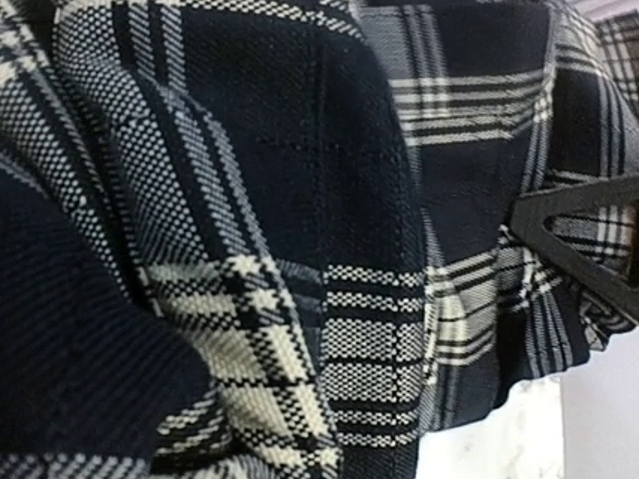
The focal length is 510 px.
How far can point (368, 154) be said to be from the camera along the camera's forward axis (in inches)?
3.54

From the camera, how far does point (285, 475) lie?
0.222ft

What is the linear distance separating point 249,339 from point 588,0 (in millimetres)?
677

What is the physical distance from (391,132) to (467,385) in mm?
111

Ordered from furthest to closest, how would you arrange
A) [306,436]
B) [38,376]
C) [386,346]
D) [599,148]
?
1. [599,148]
2. [386,346]
3. [306,436]
4. [38,376]

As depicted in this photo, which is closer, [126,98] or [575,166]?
[126,98]

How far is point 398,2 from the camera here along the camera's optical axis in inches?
5.99

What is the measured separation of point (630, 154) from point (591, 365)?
398 mm

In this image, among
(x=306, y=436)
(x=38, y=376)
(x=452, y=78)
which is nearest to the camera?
(x=38, y=376)

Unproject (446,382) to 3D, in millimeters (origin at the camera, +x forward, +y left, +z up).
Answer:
(164, -44, -48)

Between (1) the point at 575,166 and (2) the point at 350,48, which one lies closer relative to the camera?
(2) the point at 350,48

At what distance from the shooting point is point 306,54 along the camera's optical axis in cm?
8.5

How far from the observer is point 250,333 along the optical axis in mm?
69

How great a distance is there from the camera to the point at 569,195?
0.18 meters

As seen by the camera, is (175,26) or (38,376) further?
(175,26)

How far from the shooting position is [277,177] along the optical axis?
3.21 inches

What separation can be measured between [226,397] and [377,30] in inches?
4.96

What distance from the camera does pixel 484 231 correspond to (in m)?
0.18

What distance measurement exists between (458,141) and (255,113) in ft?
0.33

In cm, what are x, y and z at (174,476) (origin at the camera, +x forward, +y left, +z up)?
(5.8, 1.8, -3.1)

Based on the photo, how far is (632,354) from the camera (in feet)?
1.55

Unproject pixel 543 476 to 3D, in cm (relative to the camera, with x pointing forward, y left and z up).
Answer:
(41.5, -21.9, -22.3)

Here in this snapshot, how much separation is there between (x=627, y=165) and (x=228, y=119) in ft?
0.58
